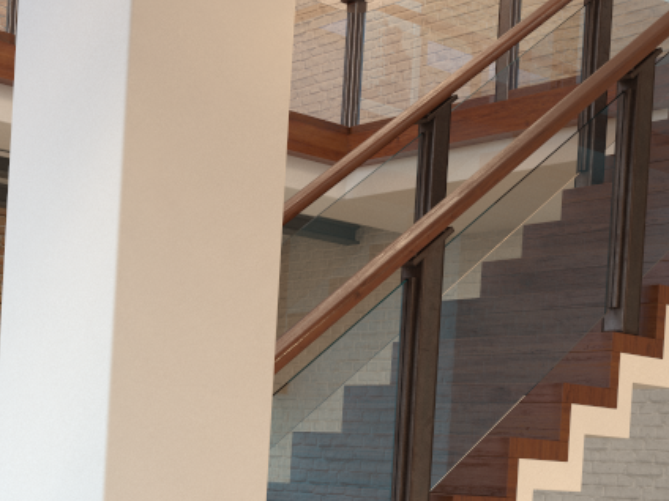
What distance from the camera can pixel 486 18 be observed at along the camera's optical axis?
26.9ft

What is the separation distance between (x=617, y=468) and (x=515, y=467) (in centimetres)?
460

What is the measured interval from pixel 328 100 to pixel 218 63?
5740 millimetres

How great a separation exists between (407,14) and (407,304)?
478 cm

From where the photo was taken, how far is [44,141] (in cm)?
305

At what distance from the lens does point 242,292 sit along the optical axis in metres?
3.02

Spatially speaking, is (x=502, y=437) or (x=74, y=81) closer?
(x=74, y=81)

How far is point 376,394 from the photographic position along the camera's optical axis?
4004mm

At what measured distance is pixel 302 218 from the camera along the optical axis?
33.8ft

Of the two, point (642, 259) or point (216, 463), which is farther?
point (642, 259)

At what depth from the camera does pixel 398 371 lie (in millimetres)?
4078

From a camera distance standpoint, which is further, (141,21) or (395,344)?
(395,344)

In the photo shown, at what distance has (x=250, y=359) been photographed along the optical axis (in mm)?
3024

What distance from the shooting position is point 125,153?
9.30 ft

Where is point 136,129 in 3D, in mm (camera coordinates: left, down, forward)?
(405, -244, 2859)

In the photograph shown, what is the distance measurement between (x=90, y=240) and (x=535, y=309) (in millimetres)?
2037

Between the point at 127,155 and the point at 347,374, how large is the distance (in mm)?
1305

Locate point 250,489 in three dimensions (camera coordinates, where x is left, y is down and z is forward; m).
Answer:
(0.18, 0.52, 2.99)

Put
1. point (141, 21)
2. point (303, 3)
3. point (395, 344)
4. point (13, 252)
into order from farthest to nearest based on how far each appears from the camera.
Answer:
point (303, 3) > point (395, 344) > point (13, 252) > point (141, 21)

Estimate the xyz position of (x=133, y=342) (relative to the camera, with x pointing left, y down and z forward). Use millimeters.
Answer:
(410, 185, 2806)

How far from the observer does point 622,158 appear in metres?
4.90

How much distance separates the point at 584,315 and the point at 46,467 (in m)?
2.35

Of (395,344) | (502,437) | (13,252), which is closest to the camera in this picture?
(13,252)
